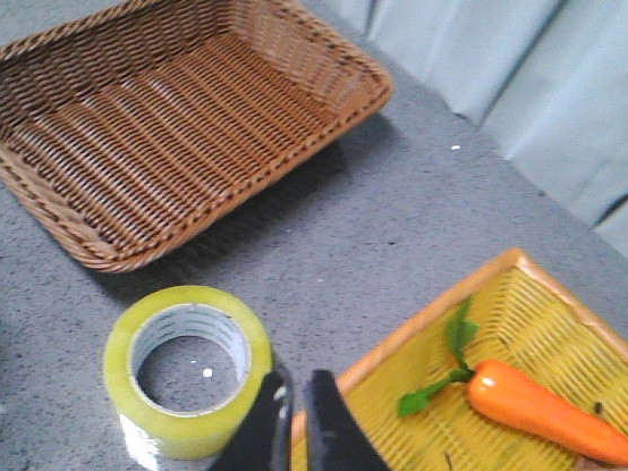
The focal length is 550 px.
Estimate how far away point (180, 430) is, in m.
0.346
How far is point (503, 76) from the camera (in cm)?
56.5
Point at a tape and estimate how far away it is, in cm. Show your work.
Position in the image: (184, 311)
Opposite edges: (138, 433), (228, 294)
Span in pixels = √((228 − 138)² + (433 − 294)²) = 166 px
Actual span ≈ 11.1 cm
Depth = focal length × actual span / span in pixels = 550 × 11.1 / 166 = 36.8 cm
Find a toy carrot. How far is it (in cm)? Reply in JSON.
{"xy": [501, 392], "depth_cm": 40.1}
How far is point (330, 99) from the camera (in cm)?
57.4
